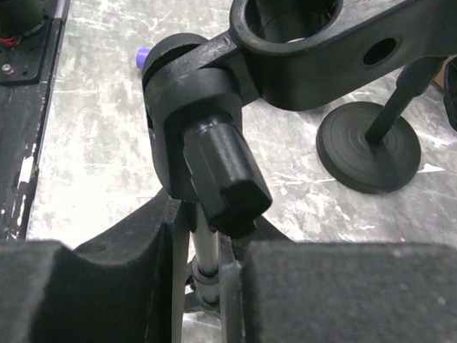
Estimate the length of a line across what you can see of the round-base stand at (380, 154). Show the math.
True span ≈ 10.9 cm
Endpoints: (322, 122), (415, 174)
Apparent span = √((415 - 322)² + (174 - 122)²) = 107 px
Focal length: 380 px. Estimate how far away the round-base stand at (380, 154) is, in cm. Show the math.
Depth = focal length × true span / apparent span = 380 × 10.9 / 107 = 38.7 cm
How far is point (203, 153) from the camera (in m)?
0.067
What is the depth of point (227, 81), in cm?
6.8
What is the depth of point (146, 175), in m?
0.397
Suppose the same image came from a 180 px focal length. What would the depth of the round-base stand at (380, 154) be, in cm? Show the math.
Depth = focal length × true span / apparent span = 180 × 10.9 / 107 = 18.3 cm
